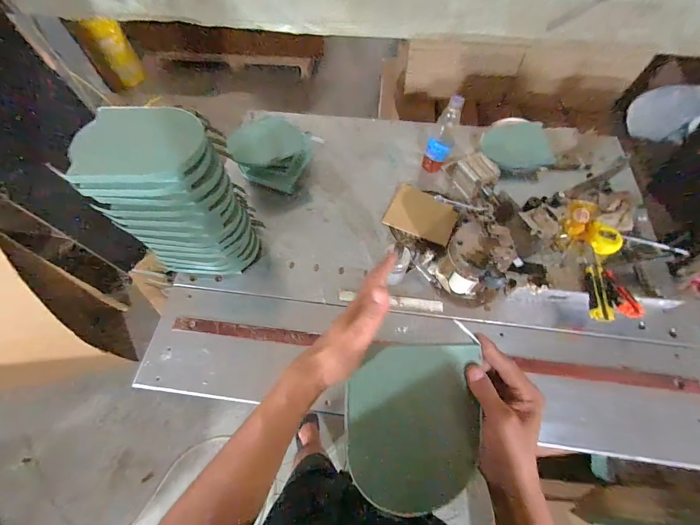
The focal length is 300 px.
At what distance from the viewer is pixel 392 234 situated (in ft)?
2.470

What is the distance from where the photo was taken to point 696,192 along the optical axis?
2.162 feet

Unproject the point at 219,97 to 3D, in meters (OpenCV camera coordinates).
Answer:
(-0.919, -1.168, 2.137)

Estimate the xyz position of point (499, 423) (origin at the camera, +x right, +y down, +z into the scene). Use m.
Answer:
(0.144, 0.155, 0.290)

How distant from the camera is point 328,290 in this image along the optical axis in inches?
27.03

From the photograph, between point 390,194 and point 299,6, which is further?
point 299,6

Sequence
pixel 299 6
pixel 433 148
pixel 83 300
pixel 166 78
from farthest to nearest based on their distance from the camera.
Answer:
1. pixel 166 78
2. pixel 83 300
3. pixel 299 6
4. pixel 433 148

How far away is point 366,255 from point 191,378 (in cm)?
45.5

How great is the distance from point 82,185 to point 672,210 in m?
1.210

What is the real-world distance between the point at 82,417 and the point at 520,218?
1.858 meters

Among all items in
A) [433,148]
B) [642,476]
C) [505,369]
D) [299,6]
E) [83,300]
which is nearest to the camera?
[505,369]

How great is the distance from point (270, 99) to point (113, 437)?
2223 millimetres

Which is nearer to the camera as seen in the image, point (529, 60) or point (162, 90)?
point (529, 60)

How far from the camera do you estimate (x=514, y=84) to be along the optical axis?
1.389 m

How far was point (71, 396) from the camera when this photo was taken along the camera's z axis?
4.393 ft

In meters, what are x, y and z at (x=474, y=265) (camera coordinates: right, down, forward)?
(0.241, 0.007, 0.585)

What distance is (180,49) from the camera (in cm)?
187.3

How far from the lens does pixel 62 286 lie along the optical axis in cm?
124.9

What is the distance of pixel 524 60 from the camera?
1.322 meters

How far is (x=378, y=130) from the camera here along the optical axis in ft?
3.070

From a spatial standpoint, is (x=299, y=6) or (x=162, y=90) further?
(x=162, y=90)

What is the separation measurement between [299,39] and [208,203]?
6.649ft

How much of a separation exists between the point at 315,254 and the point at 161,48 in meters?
1.995
